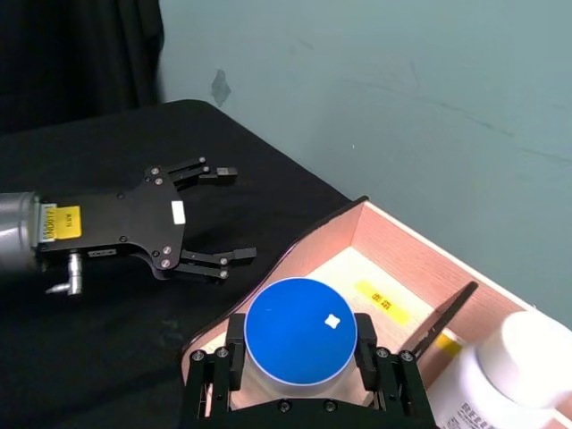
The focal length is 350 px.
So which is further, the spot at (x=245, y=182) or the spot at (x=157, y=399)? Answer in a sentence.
The spot at (x=245, y=182) is deeper.

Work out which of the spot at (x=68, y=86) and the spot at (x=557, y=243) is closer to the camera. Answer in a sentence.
That would be the spot at (x=557, y=243).

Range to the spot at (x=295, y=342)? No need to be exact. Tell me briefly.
146 millimeters.

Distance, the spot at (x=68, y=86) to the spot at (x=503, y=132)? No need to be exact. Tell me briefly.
~849 millimeters

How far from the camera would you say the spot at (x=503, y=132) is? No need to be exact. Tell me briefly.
Depth: 352 millimeters.

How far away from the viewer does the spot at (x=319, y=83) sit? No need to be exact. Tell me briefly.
508 millimeters from the camera.

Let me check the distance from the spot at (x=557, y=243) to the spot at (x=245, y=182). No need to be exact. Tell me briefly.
approx 396 millimeters

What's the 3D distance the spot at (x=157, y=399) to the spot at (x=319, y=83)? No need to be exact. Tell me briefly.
roughly 437 millimeters

